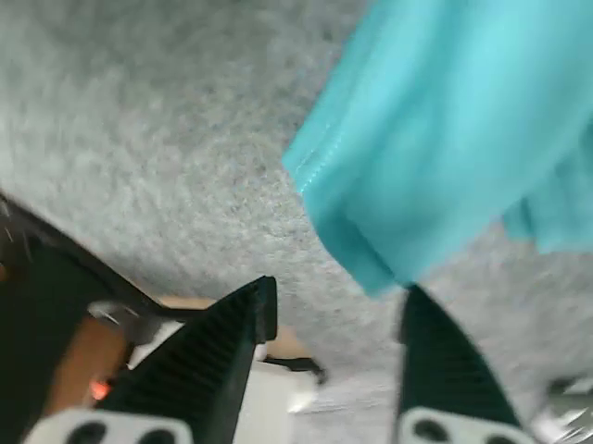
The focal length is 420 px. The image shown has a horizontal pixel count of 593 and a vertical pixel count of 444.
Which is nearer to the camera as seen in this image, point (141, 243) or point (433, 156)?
point (433, 156)

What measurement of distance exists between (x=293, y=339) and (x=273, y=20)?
0.18m

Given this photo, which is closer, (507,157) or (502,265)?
(507,157)

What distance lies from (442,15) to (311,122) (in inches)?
2.00

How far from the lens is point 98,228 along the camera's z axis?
7.55 inches

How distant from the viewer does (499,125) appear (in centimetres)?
13.6

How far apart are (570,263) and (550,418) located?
5.66 inches

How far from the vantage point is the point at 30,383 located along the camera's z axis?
17.8 cm

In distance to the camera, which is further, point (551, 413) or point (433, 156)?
point (551, 413)

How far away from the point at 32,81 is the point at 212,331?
4.33 inches

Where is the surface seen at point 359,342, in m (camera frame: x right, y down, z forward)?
(0.030, 0.068, 0.238)

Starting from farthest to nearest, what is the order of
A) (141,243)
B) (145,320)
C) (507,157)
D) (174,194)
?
1. (145,320)
2. (141,243)
3. (174,194)
4. (507,157)

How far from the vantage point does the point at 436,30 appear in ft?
0.39

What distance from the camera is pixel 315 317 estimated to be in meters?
0.23

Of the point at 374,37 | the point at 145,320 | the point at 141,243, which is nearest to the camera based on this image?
the point at 374,37

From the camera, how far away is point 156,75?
0.14 m

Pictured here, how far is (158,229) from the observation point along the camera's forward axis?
7.49 inches

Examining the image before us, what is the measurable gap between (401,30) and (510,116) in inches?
1.77

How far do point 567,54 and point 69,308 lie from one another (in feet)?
0.74

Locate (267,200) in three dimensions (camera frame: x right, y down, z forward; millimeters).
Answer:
(-16, -9, 172)

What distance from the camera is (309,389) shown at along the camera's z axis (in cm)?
26.7

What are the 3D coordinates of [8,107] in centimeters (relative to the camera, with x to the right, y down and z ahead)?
(-10.7, -4.2, 15.0)

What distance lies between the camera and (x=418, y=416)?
0.08 meters
